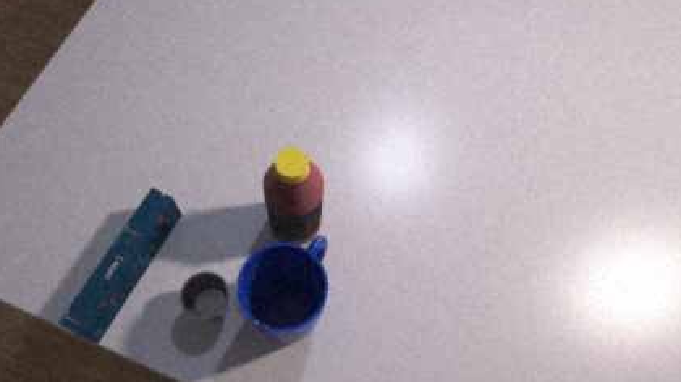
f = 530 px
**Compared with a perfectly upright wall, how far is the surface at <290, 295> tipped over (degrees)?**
89

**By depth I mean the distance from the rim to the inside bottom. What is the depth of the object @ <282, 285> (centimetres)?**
10.3

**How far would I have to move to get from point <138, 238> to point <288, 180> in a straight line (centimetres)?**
17.7

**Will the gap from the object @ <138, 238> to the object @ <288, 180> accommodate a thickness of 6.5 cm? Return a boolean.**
true

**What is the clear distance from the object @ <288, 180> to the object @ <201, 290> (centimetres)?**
7.5

